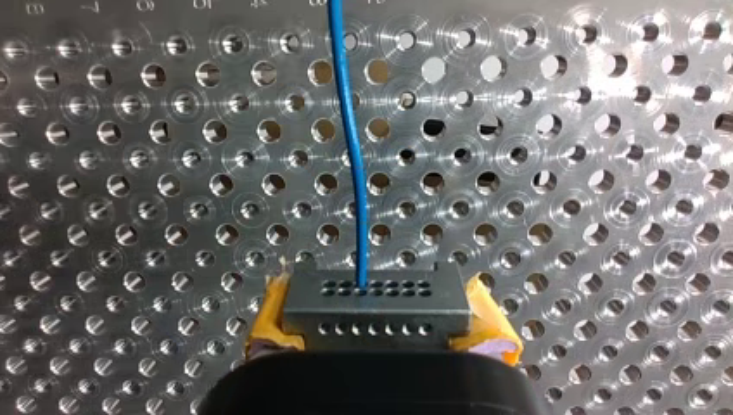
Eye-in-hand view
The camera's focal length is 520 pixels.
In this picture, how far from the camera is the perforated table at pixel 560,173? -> Roughly 0.189 meters.
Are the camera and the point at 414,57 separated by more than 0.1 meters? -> Yes.
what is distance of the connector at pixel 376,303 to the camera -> Roughly 0.115 meters.
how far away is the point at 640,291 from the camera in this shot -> Roughly 0.202 meters.
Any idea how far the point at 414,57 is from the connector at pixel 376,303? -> Roughly 0.100 meters.
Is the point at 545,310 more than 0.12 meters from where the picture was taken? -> Yes.
